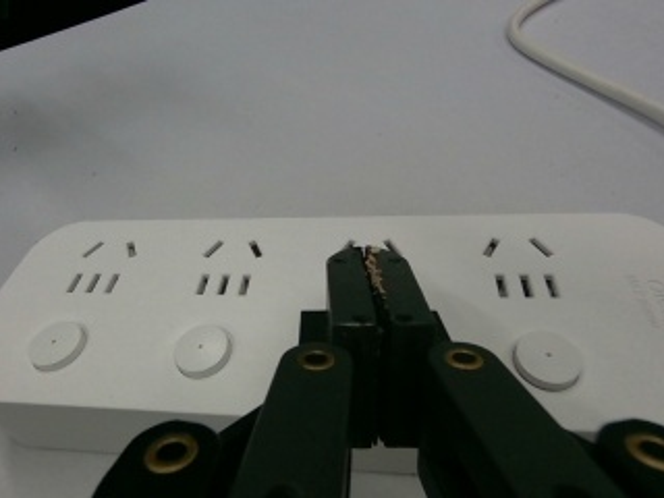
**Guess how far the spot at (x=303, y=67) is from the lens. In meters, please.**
0.29 meters from the camera.

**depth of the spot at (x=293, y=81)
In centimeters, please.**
It's about 27 centimeters away.

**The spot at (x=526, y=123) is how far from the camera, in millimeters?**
The depth is 221 millimeters.

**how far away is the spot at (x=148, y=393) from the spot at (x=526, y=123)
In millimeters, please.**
Approximately 203 millimeters.

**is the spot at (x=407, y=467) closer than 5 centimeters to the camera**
nope

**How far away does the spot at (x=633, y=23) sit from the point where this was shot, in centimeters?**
Somewhere near 28 centimeters.

